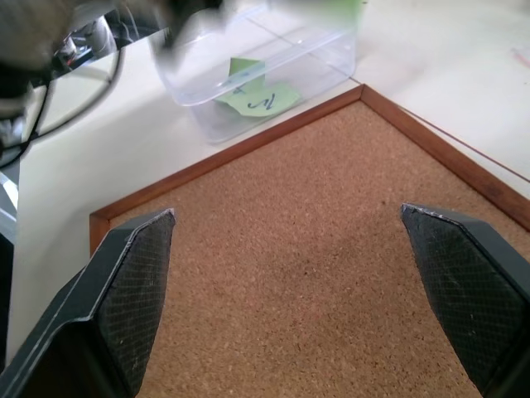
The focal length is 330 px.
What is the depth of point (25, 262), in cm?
30.6
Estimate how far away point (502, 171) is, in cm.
23.4
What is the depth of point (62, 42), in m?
0.238
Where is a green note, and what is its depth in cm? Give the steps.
Position in the image: (269, 101)
Endpoints: (236, 109), (297, 93)
Span in pixels = √((297 − 236)² + (109 − 93)²) = 63 px
True span ≈ 7.3 cm
Depth = focal length × true span / span in pixels = 330 × 7.3 / 63 = 38.2 cm
